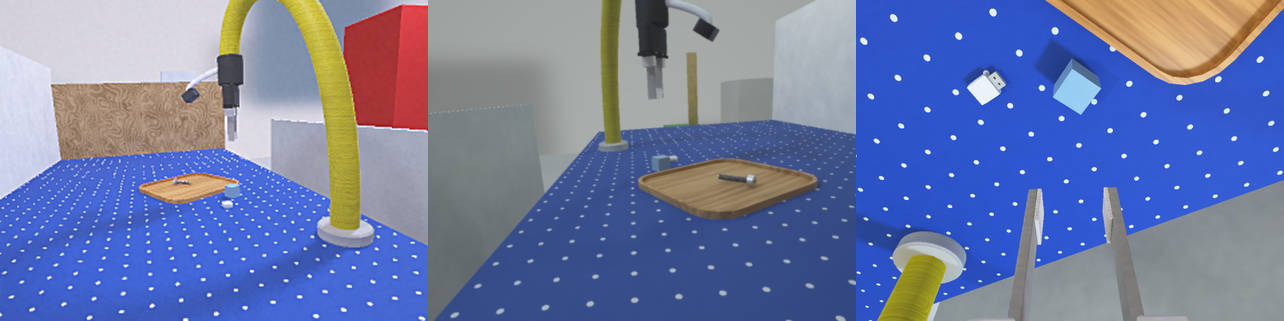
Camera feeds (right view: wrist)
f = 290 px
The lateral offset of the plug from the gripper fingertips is 0.07 m to the left.
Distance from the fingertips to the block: 0.12 m.
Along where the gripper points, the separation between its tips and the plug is 0.14 m.
